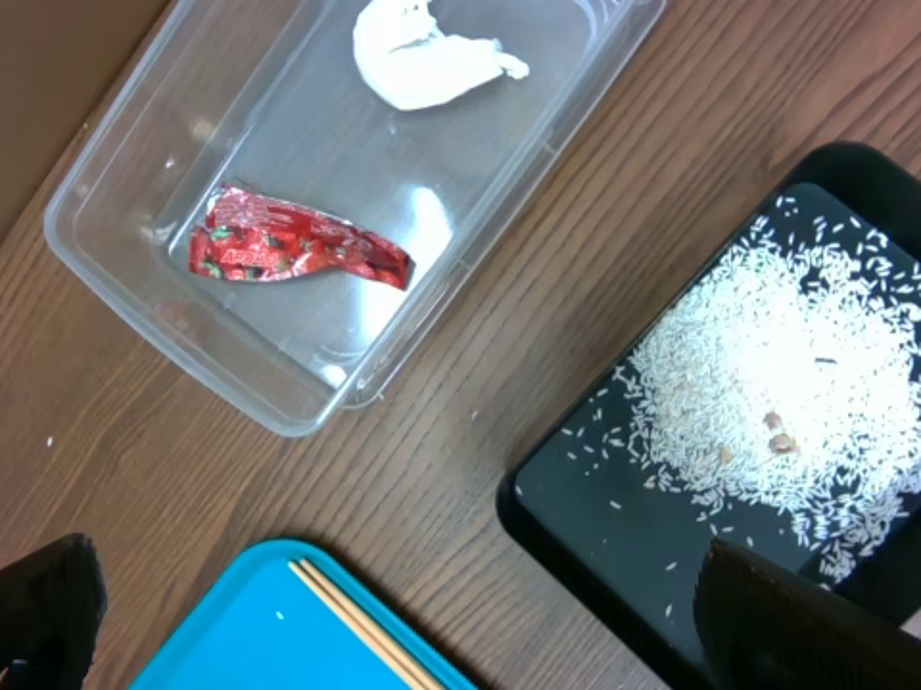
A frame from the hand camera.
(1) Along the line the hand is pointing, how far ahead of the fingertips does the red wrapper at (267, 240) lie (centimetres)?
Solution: About 30 cm.
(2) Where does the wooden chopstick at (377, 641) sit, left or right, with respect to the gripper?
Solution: Left.
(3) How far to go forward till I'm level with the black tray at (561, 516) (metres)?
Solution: About 0.22 m.
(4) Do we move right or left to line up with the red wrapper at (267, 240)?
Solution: Left.
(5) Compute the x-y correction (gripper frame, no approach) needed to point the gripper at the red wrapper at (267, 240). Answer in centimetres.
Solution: 8 cm to the left and 3 cm down.
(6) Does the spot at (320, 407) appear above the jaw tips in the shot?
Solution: Yes.
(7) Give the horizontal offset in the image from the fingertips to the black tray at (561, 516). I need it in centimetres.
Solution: 10 cm to the right.
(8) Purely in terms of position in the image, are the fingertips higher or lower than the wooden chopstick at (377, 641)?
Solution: Higher.
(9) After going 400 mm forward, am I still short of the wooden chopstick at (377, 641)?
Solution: No.
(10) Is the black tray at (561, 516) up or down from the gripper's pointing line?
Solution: Down.
